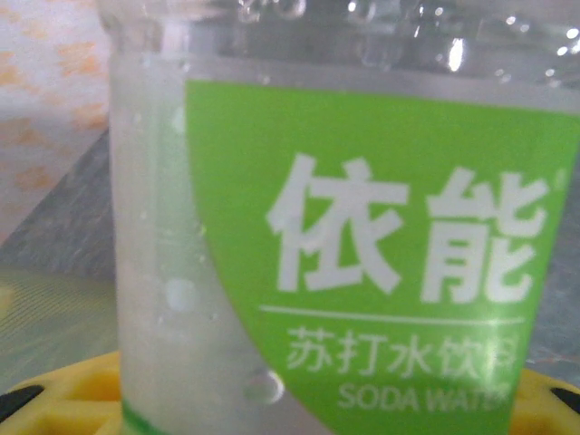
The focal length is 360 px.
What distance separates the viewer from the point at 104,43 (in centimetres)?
48.1

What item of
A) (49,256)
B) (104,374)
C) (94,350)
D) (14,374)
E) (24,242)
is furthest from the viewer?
(24,242)

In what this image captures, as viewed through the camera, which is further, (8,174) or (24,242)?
(24,242)

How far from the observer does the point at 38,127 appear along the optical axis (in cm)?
51.5

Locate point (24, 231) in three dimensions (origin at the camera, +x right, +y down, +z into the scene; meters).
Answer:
(-0.468, 0.030, 0.609)

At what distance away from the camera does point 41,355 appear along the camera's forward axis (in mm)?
268

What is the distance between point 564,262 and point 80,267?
593 mm

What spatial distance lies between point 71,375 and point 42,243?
64.1cm

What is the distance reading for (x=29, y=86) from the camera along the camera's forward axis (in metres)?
0.47

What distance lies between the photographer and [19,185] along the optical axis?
567 mm

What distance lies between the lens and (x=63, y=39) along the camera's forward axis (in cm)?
45.2

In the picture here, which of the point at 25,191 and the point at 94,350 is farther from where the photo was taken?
the point at 25,191

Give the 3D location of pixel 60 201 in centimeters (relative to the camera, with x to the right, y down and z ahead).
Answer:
(-38.8, -2.1, 58.4)

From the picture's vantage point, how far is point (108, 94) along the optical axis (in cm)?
53.5

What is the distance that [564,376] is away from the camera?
0.869 feet

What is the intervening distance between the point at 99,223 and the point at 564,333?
0.57m

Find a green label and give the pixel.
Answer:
(362, 254)
